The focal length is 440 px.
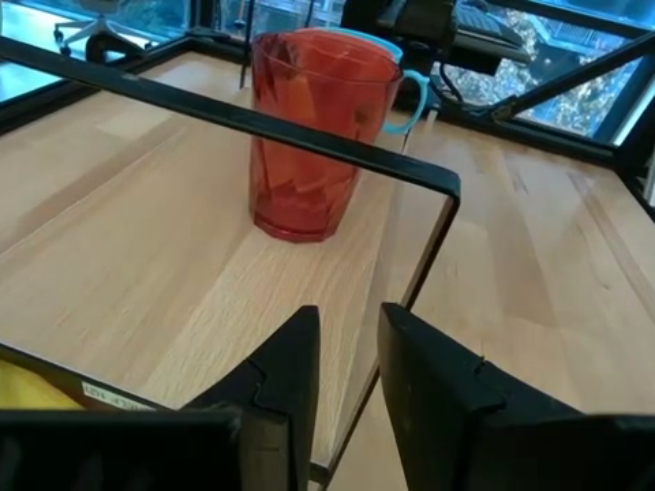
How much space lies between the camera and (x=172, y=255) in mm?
261

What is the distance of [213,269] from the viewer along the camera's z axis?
0.260m

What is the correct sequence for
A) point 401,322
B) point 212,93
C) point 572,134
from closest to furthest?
point 401,322 → point 212,93 → point 572,134

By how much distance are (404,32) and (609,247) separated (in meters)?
0.381

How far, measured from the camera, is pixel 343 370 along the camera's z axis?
222 millimetres

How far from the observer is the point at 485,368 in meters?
0.072

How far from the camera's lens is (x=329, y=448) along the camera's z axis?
18.8 cm

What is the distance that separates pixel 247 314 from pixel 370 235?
0.423 feet

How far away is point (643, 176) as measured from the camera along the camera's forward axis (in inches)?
25.65

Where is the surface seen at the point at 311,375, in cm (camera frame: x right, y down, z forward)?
(-0.3, 2.4, 8.1)

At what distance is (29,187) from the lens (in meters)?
0.347

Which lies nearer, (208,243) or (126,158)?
(208,243)

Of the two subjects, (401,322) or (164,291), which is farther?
(164,291)

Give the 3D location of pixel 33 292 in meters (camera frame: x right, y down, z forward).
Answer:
(-0.149, 0.024, 0.214)

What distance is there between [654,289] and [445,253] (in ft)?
0.711

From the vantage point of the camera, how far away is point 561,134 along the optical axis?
73.0 cm

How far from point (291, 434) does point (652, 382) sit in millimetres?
371

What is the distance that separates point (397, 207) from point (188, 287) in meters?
0.257

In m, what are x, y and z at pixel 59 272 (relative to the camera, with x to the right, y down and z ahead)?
(-0.145, 0.014, 0.229)

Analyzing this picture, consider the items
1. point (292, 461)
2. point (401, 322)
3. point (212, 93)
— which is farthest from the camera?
point (212, 93)

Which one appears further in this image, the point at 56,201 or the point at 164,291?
the point at 56,201

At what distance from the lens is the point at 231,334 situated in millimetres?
224

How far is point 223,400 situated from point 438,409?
0.032 m
